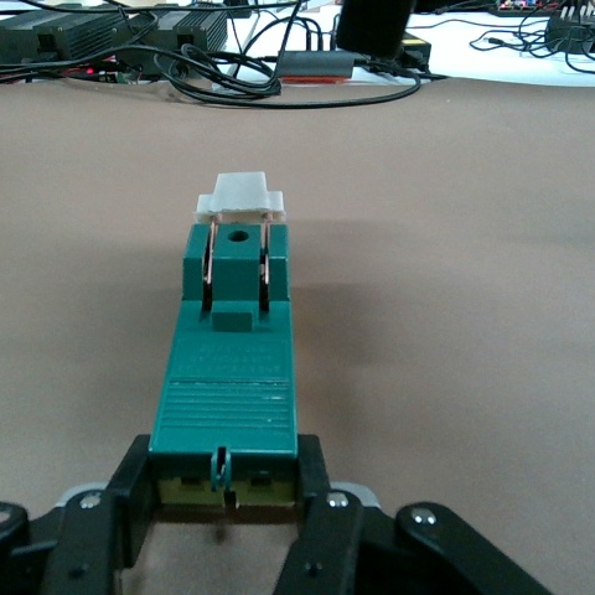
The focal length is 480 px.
> Looking at the narrow dark-green rectangular load switch at x=224, y=436, how wide is it? In mm, please.
42 millimetres
> How far away does the narrow dark-green rectangular load switch at x=224, y=436 sit from the point where this was shot? In mm, please.
141 millimetres
